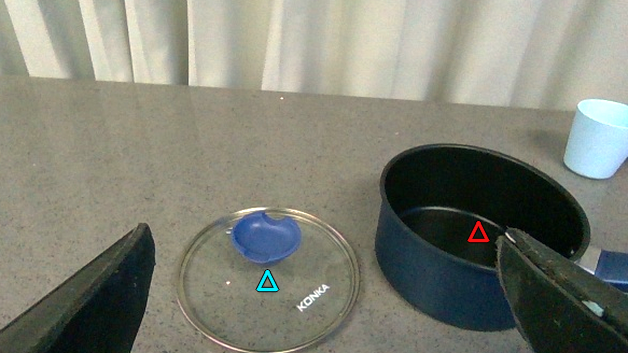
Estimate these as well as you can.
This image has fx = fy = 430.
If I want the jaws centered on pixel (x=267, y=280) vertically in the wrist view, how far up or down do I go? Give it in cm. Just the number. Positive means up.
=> -23.2
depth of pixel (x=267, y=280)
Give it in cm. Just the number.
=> 39.6
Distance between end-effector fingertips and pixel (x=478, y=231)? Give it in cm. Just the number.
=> 40.6
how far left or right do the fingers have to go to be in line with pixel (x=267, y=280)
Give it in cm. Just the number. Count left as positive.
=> 2.2
